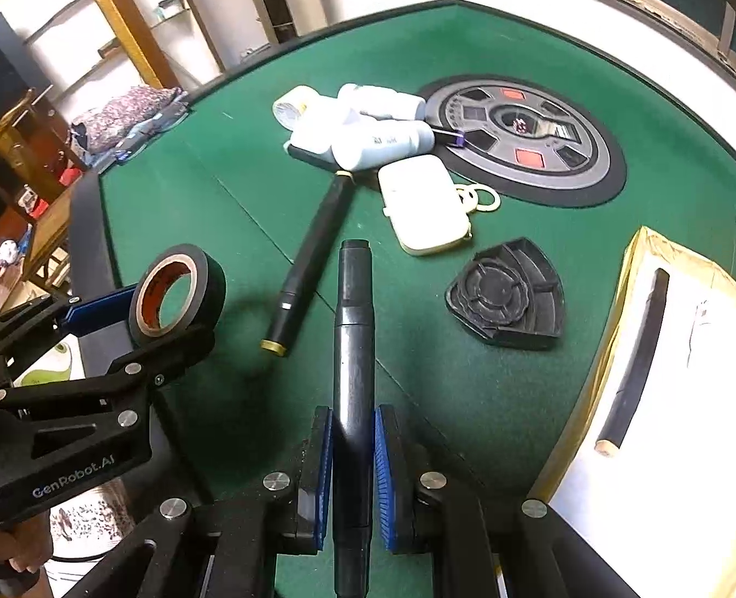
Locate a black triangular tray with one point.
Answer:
[507,296]

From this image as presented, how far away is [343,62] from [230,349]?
16.13 inches

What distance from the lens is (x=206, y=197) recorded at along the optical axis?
28.1 centimetres

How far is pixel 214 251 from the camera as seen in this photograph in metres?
0.247

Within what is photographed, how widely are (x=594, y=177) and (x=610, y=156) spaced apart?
5.6cm

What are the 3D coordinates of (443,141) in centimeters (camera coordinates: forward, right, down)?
(26.6, 6.7, -13.8)

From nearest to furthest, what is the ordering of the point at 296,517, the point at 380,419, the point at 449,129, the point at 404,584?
the point at 296,517 < the point at 380,419 < the point at 404,584 < the point at 449,129

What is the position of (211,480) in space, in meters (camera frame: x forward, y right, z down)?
(0.166, -0.094, 0.109)

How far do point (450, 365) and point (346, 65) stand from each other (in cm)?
41.2

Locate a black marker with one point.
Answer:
(354, 345)

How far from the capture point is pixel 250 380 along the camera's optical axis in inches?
7.64

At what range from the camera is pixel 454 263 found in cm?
21.4

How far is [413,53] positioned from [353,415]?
476 millimetres

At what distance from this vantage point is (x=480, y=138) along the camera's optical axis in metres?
0.269

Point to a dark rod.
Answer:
(636,362)

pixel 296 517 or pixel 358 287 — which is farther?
pixel 358 287

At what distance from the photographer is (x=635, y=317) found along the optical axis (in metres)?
0.163

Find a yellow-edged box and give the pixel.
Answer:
(636, 291)

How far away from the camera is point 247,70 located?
0.418 m

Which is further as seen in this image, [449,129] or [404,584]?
[449,129]

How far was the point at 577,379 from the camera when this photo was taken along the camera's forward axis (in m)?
0.168
